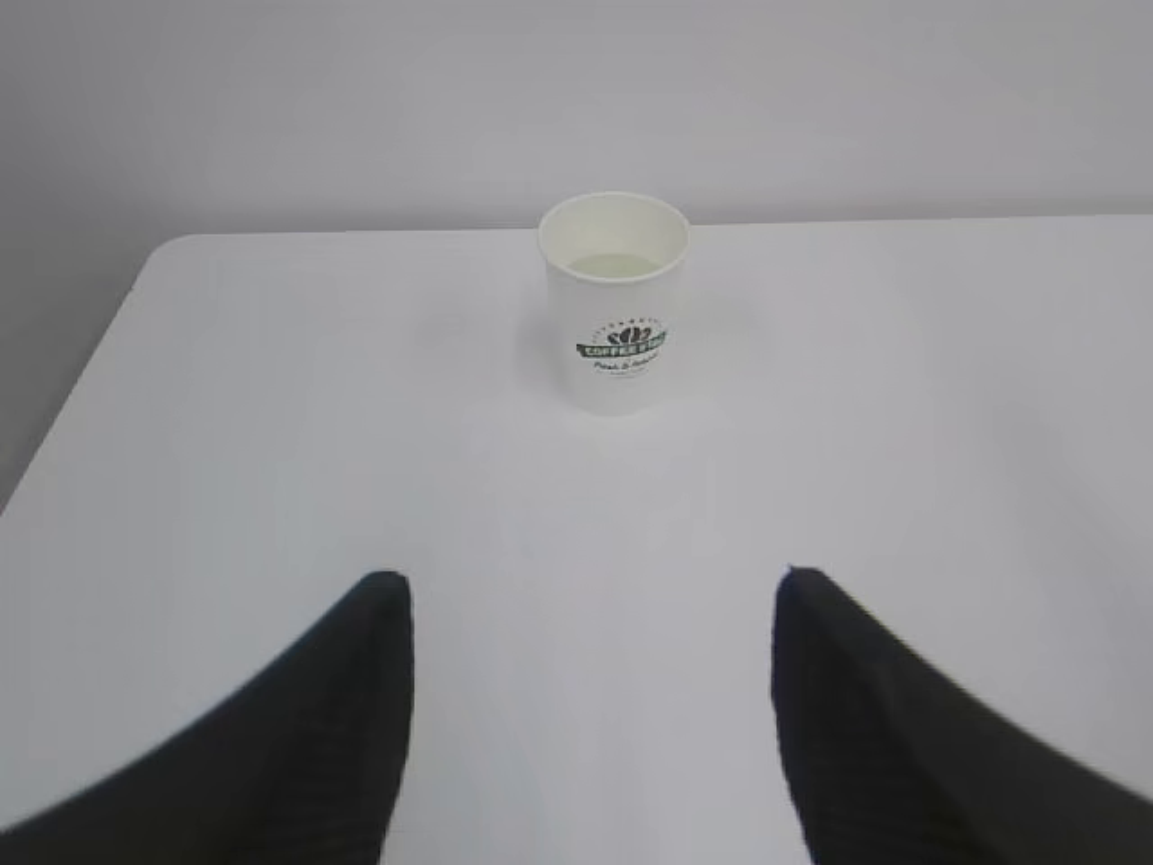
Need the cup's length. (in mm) 132 mm.
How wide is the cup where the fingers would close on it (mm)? 71 mm.
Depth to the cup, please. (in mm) 535 mm.
